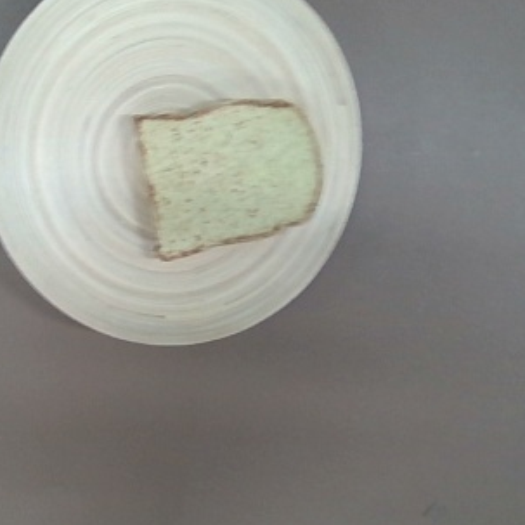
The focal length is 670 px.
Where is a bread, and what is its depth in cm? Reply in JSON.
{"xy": [229, 168], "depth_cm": 54.5}
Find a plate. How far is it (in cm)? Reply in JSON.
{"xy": [160, 30], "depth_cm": 51.4}
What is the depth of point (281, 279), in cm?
57.5
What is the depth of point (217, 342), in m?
0.625
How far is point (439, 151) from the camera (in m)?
0.612
